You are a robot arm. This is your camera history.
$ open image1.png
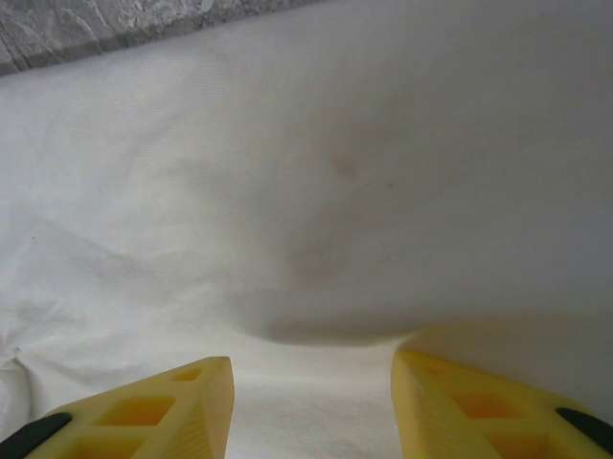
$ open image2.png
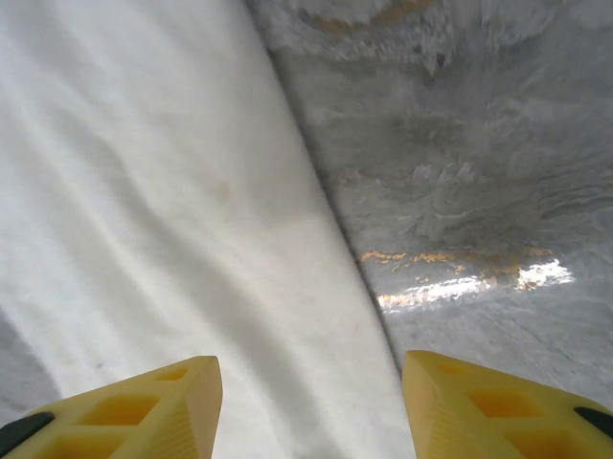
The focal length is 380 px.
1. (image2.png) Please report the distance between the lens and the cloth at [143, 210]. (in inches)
6.1
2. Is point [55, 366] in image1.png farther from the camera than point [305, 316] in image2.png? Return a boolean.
true
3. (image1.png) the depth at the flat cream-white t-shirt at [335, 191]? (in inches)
3.7
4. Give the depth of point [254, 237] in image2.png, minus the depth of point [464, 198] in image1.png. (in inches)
2.4
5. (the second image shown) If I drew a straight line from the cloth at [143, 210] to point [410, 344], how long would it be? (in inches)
4.7
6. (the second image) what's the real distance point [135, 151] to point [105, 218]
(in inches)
1.5
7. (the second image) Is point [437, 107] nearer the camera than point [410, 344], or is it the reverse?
point [437, 107]
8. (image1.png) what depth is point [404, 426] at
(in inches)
3.3
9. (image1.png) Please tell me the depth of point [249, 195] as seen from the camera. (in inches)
4.3
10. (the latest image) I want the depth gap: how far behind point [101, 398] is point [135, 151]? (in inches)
3.0
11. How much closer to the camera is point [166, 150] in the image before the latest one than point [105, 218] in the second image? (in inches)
1.9
